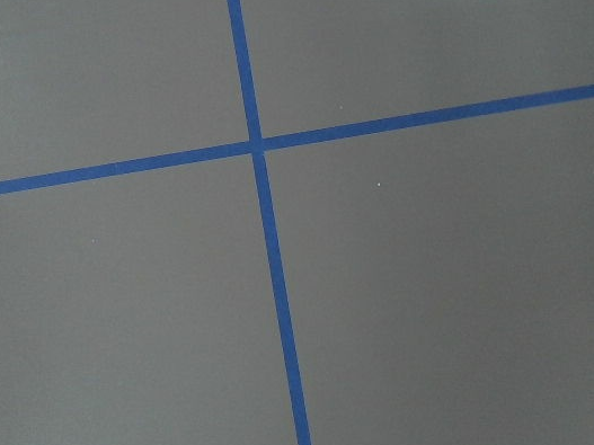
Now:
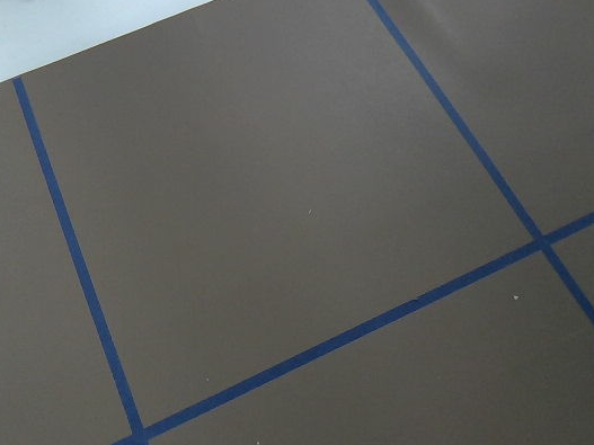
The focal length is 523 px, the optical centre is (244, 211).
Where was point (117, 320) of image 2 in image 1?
[256, 20]
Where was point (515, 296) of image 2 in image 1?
out of view
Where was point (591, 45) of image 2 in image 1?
out of view
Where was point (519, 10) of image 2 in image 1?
out of view
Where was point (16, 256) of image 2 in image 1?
out of view
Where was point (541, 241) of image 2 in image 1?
out of view
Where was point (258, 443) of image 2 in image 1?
[378, 184]
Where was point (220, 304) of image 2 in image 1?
[375, 32]
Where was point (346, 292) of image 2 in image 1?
[522, 56]
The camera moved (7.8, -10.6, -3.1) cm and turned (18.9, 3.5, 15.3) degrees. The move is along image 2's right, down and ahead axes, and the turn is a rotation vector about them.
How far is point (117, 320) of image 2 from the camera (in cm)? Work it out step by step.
Match in image 1: (256, 20)
Lens distortion: small
Without the rotation = (256, 20) rotated by (-18.9, -3.5, -15.3) degrees = (199, 206)
Disparity in y = 206 - 320 = -114 px
Pixels from centre = 206 - 211 = -5 px
Depth = (focal length × move down - pixels from centre × move ahead) / disparity = (523 × (-10.6) - (-5) × (-3.1)) / (-114) = (-5543.8 - 15.5) / (-114) = -5559.3 / (-114) = 48.8 cm
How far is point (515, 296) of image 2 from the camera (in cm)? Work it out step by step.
Match in image 1: out of view, so can't triangulate
Depth by eye ≈ 47.5 cm
